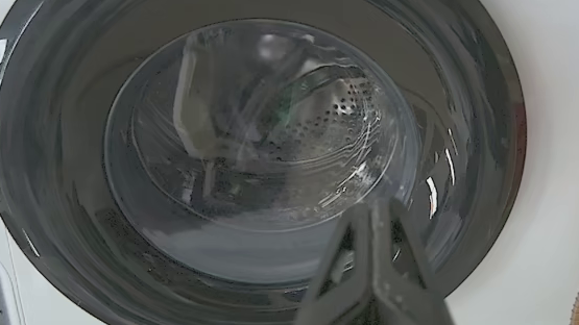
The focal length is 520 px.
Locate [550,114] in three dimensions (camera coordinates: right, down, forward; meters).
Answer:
(0.250, -0.045, 0.458)

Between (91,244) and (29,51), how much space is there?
0.202 m

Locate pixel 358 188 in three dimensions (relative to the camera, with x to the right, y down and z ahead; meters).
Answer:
(0.074, 0.028, 0.545)

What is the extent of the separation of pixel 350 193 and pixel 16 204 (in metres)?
0.310

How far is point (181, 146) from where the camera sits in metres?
0.518

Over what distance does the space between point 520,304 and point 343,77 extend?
37.7 cm

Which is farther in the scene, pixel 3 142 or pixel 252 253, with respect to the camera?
pixel 252 253

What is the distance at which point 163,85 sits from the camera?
1.531 feet

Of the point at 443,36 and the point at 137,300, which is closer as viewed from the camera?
the point at 443,36

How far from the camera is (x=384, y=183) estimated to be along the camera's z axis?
53.1 cm

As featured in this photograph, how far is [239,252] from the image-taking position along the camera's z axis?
0.587 metres

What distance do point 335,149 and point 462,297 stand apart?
0.249 m

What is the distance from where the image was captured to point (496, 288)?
23.37 inches

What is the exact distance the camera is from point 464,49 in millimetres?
402

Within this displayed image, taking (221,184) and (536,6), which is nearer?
(536,6)

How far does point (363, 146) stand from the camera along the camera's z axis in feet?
1.695

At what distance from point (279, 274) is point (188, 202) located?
0.130m

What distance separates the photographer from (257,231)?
0.583 meters

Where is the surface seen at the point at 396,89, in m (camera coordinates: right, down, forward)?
(0.097, -0.066, 0.449)

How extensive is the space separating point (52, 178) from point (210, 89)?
15.8 cm

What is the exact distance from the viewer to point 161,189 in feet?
1.767
